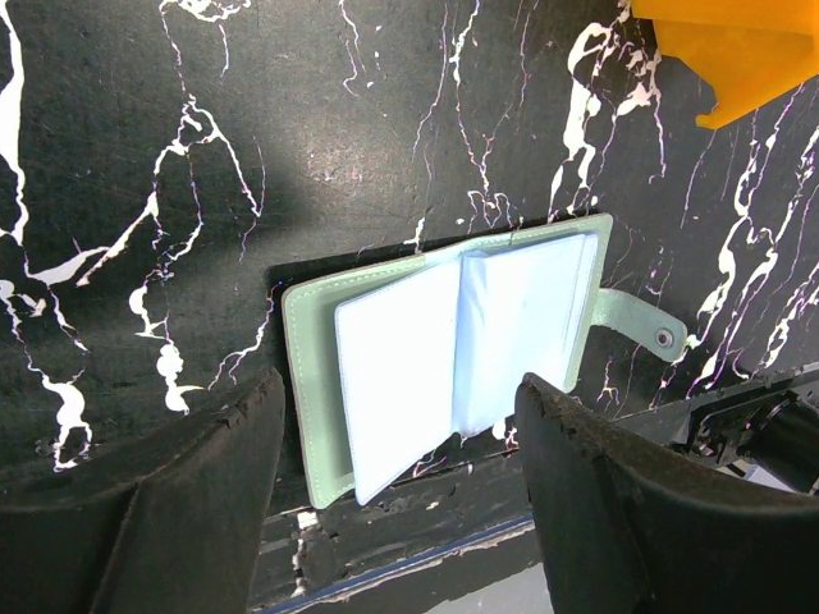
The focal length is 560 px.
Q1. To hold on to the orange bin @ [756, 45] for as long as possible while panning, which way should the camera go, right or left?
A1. Right

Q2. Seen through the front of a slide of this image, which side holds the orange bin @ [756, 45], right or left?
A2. Right

